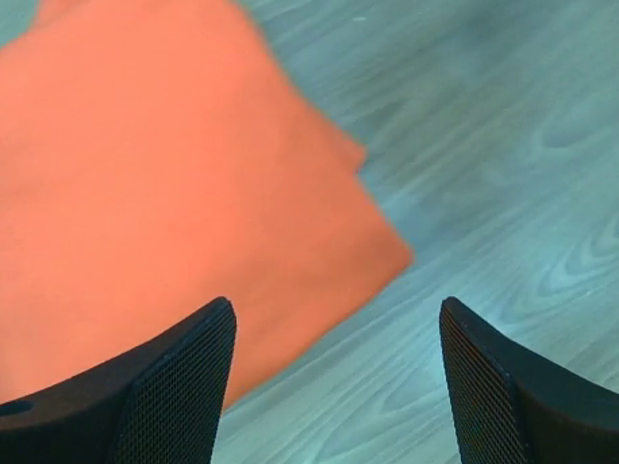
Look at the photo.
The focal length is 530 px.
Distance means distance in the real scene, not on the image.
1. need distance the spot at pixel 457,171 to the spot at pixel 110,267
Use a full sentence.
The spot at pixel 110,267 lies at a distance from the spot at pixel 457,171 of about 190 mm.
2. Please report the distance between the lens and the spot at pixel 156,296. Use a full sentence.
The camera depth at the spot at pixel 156,296 is 257 mm.
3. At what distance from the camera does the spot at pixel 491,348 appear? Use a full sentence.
From the lens, the spot at pixel 491,348 is about 100 mm away.
